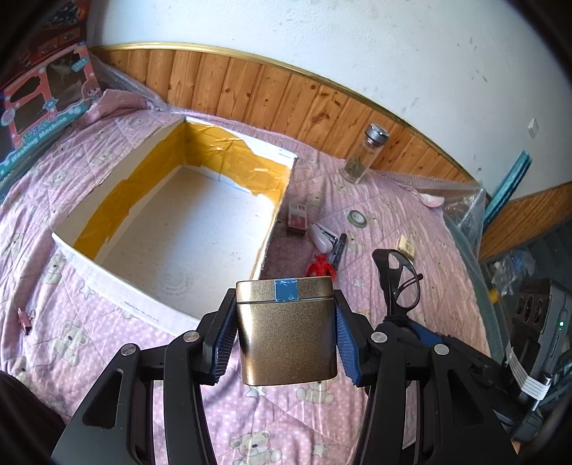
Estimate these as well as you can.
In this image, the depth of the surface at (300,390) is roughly 9.6 inches.
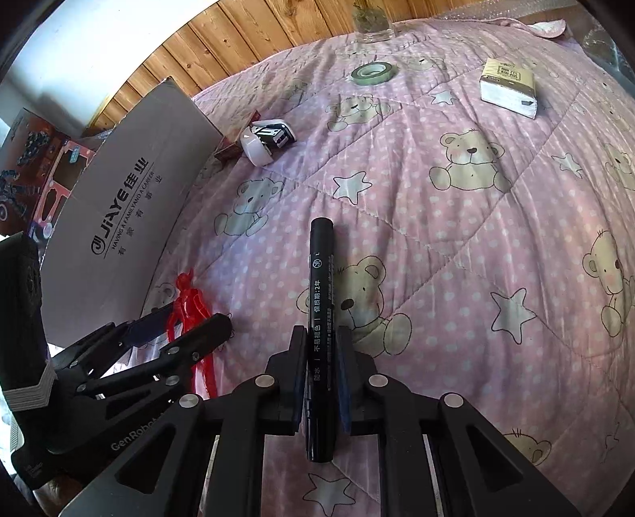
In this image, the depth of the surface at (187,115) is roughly 9.1 inches.
